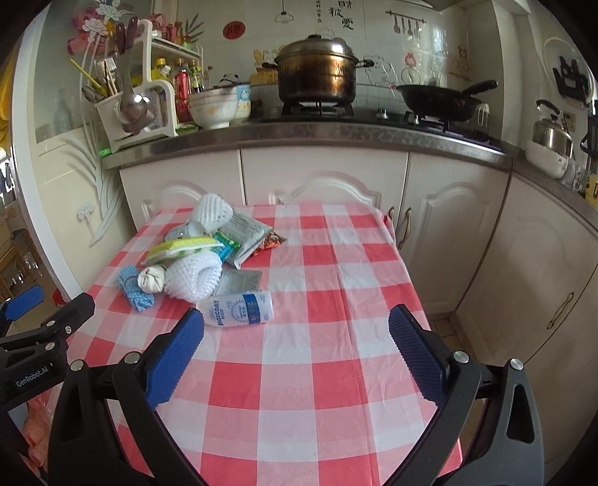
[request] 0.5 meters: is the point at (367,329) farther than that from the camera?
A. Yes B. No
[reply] B
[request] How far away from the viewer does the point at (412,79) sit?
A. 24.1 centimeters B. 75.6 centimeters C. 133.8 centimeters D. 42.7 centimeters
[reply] B
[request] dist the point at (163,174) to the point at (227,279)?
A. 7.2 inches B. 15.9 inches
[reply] B
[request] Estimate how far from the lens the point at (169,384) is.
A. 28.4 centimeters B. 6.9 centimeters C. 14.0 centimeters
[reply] B
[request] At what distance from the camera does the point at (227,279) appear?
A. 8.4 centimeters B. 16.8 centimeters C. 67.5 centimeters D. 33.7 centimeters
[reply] D
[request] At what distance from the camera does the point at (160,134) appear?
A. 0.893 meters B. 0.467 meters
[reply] B
